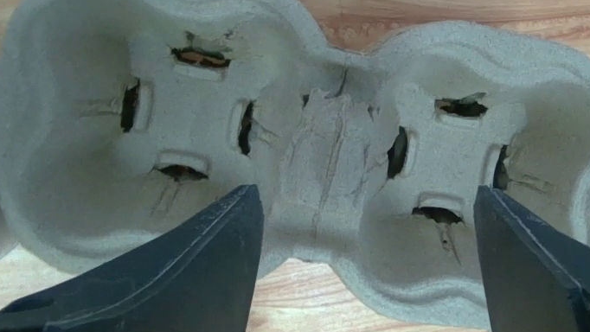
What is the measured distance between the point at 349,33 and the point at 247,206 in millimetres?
145

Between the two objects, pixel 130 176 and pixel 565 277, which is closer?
pixel 565 277

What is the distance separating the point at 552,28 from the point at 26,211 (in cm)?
24.0

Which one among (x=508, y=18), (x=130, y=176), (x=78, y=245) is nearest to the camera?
(x=78, y=245)

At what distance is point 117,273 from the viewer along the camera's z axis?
0.308ft

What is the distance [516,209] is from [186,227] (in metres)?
0.07

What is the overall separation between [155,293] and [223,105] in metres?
0.14

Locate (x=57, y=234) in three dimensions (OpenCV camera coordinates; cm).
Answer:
(-7.5, 2.2, 19.1)

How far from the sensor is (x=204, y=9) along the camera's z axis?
0.17 meters

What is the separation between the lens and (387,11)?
25.7cm

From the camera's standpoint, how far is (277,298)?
27.5 cm

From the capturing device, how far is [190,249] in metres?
0.10

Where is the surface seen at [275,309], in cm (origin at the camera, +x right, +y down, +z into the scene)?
(-0.8, 6.8, 27.6)

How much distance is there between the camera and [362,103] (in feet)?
0.63

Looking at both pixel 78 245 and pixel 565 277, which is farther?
pixel 78 245

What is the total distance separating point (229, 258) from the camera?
12.0 centimetres

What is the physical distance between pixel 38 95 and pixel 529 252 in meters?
0.15

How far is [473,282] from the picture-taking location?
183 mm

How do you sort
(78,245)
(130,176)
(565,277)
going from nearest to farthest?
(565,277)
(78,245)
(130,176)

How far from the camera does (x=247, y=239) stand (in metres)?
0.14

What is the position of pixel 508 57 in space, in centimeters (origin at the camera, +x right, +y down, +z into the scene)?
(6.9, -3.5, 17.2)

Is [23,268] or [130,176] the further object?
[23,268]
